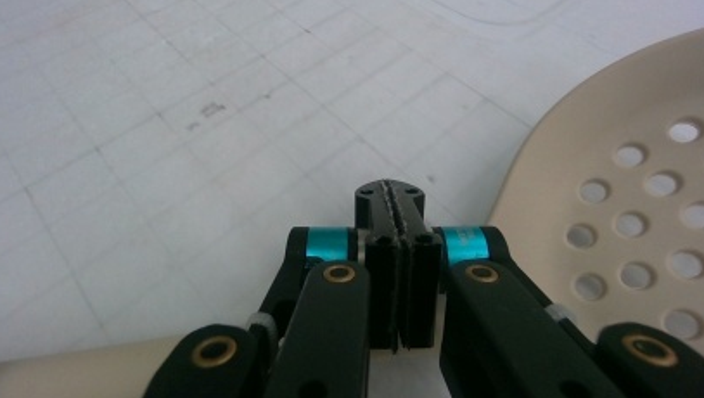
**Question:** Seen from the camera, which is farther off, the surface at (372, 338) or the surface at (38, 146)?
**Answer:** It would be the surface at (38, 146).

**Question:** What's the camera's distance to the surface at (85, 82) (centimeters)?
**Answer:** I'd say 14.5 centimeters.

**Question:** Along the viewing direction, how far away is the surface at (587, 213) (centimeters)?
**Answer:** Around 9.5 centimeters.

**Question:** 30 centimeters: is the surface at (331, 137) farther than that from the camera? Return a boolean.
**Answer:** false

**Question:** What's the distance from my viewpoint to the surface at (663, 277) (centimeters)?
**Answer:** Roughly 8.7 centimeters from the viewpoint.

**Question:** Tell me the distance from the viewpoint to the surface at (597, 267). I need it in centimeters.
**Answer:** Around 9.1 centimeters.

